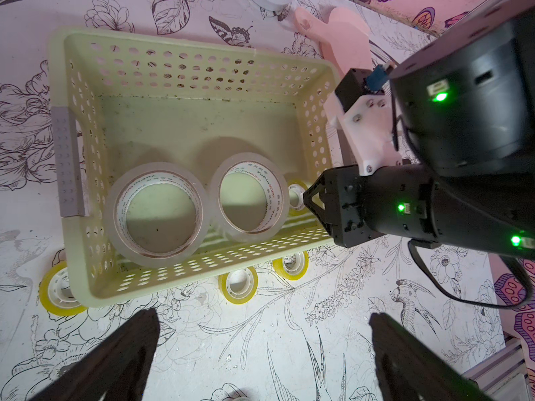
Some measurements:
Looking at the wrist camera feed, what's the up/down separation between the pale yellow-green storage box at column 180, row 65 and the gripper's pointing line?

up: 4 inches

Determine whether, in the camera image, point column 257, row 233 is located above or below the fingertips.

above

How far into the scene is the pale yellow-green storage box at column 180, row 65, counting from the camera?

approximately 10 inches

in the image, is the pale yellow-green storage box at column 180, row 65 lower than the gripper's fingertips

no

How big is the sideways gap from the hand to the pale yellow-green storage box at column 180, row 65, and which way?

left: 4 inches

